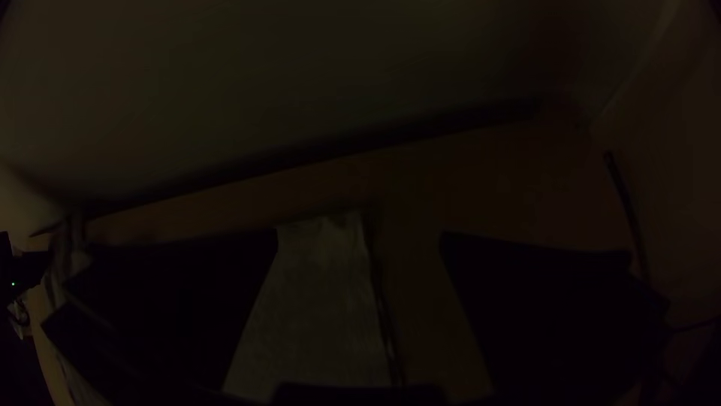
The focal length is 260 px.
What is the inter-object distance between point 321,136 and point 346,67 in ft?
0.252

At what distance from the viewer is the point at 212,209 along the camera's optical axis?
20.3 centimetres

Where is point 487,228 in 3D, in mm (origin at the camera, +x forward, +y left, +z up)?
(184, -102, -46)

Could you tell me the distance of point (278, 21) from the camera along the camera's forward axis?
13.1cm

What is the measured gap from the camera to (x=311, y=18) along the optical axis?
0.443 feet

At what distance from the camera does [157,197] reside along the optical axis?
227mm

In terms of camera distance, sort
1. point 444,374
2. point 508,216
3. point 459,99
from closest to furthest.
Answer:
1. point 444,374
2. point 508,216
3. point 459,99

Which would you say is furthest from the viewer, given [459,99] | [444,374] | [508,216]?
[459,99]

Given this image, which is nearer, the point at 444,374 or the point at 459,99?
the point at 444,374

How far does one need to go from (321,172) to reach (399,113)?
3.52 inches

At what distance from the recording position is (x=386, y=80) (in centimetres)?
19.6

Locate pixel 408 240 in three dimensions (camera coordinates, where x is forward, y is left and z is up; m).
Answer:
(0.186, -0.036, -0.051)

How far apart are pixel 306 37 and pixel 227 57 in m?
0.053

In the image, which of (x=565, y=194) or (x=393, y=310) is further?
(x=565, y=194)

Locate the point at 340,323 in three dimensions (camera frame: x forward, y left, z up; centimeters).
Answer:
(16.0, 1.3, -10.8)

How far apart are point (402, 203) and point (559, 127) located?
209 mm

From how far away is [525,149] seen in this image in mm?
214

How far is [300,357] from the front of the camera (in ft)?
0.488

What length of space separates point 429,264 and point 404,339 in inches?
2.33

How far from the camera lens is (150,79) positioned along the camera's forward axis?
12.8cm

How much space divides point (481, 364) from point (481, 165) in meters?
0.167

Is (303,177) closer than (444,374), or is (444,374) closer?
(444,374)

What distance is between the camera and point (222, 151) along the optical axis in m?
0.216
